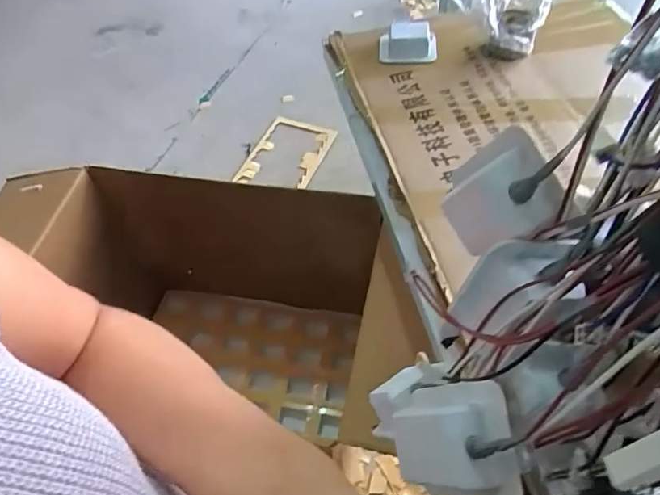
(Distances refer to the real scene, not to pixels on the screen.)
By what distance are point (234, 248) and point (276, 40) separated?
3.241 feet

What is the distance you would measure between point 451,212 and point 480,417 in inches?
4.60

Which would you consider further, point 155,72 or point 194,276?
point 155,72

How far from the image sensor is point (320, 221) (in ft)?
2.84

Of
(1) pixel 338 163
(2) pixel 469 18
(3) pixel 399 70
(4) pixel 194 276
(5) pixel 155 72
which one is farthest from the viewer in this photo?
(5) pixel 155 72

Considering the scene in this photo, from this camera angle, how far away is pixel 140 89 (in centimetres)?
197.0

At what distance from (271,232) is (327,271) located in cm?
15.6

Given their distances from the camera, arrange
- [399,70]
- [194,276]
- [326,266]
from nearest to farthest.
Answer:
1. [399,70]
2. [326,266]
3. [194,276]

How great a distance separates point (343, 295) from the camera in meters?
1.06

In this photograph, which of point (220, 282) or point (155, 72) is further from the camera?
point (155, 72)

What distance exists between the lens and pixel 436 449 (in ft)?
0.90

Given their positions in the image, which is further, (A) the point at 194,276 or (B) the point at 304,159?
(B) the point at 304,159

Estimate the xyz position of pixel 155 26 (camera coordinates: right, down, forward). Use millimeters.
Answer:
(-617, -780, 1749)

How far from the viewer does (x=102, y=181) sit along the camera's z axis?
33.21 inches

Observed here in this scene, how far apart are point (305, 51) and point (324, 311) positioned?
969 mm

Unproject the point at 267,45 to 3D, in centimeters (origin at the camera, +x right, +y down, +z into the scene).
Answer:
(-21.9, -70.8, 174.2)

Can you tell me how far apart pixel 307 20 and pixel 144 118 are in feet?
2.77

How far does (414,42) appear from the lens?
70.5 cm

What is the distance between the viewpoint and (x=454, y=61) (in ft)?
2.28

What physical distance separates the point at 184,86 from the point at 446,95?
4.977 feet

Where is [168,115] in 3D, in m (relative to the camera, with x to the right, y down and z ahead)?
(-0.675, -0.548, 2.053)

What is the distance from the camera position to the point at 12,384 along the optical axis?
0.663ft

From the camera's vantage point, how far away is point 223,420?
27.3 centimetres
